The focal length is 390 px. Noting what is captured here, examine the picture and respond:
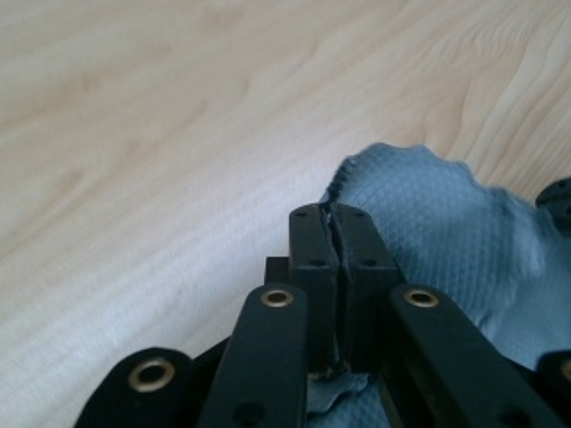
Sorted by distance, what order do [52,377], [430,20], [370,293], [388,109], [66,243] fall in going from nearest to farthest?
[370,293] < [52,377] < [66,243] < [388,109] < [430,20]

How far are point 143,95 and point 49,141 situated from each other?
61 millimetres

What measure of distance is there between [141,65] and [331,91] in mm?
127

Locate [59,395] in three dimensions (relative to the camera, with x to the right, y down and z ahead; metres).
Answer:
(-0.093, 0.075, 0.159)

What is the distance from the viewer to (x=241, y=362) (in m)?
0.057

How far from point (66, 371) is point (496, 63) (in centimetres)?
33.3

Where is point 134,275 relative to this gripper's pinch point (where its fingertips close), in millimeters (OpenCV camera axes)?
(-83, 22, 73)

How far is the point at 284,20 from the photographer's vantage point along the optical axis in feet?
0.960

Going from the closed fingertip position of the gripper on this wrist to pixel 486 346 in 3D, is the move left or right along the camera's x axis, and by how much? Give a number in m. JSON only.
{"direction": "right", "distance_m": 0.020}

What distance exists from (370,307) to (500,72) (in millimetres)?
276

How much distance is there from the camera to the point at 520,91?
10.78 inches

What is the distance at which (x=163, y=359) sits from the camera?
0.061 meters

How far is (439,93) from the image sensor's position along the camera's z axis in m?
0.266

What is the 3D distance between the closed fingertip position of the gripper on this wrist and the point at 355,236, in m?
0.021

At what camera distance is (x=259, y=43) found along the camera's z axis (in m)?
0.277

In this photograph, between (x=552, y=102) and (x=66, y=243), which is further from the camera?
(x=552, y=102)

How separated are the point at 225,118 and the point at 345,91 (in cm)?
8.3

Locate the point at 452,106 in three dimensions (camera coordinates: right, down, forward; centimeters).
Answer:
(11.3, -7.3, 26.1)

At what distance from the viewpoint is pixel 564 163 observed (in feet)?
0.799

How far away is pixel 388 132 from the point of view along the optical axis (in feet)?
0.801

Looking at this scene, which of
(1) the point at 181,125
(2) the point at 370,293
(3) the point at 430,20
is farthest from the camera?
(3) the point at 430,20

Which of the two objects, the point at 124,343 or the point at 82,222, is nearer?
the point at 124,343

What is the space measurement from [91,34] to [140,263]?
7.06 inches

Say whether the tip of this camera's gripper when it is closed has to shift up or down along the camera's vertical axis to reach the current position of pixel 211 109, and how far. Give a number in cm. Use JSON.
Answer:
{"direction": "up", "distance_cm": 7.3}

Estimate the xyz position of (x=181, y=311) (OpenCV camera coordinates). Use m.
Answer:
(-0.048, 0.045, 0.180)

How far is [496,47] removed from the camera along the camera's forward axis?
0.976ft
